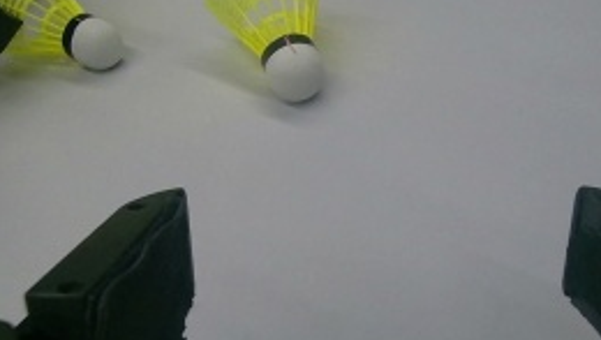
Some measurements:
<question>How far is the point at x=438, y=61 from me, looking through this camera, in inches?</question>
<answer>It's about 9.7in away.</answer>
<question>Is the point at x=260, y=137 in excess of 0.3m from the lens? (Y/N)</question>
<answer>N</answer>
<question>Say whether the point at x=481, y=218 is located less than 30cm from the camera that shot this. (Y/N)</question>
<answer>Y</answer>
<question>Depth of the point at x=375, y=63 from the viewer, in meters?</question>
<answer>Approximately 0.253m.</answer>
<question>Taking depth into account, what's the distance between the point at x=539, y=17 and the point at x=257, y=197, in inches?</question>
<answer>Looks like 7.2in.</answer>
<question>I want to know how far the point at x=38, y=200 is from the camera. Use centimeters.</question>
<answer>Estimated at 21.9cm.</answer>
